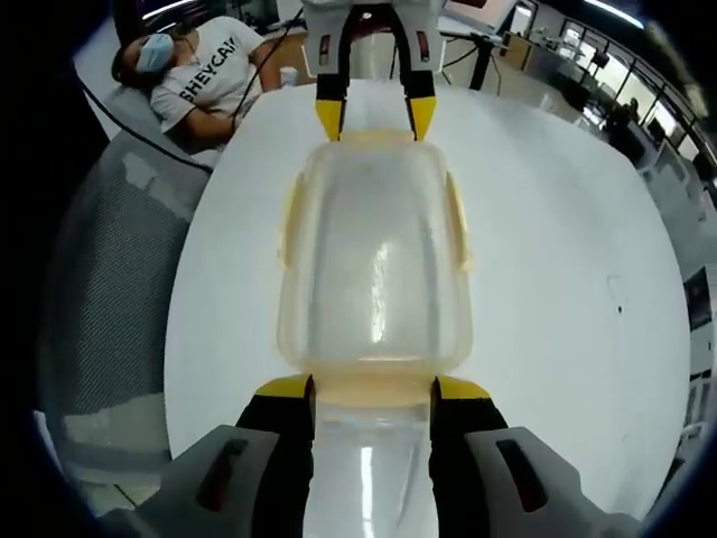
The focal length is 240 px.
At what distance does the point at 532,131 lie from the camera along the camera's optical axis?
323 millimetres

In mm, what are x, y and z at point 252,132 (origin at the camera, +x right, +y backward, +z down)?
(-192, -315, -236)

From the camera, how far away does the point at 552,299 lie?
7.89 inches

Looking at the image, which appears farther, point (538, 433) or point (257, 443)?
point (538, 433)

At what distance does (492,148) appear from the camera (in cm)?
28.8

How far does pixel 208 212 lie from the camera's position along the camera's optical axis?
0.828 feet

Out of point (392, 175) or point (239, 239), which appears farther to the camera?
point (239, 239)

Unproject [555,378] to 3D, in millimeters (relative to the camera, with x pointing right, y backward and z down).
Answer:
(194, -169, 109)

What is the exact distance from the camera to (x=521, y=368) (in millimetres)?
177

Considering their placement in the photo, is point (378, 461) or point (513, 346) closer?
point (378, 461)

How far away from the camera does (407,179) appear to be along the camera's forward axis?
185mm

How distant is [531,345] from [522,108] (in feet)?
1.75

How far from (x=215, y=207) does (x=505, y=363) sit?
373 millimetres

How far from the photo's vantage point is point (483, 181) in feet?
0.85

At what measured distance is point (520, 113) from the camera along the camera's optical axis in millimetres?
350

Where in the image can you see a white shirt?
[213,73]

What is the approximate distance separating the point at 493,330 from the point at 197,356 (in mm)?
292

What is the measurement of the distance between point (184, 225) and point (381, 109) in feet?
1.16
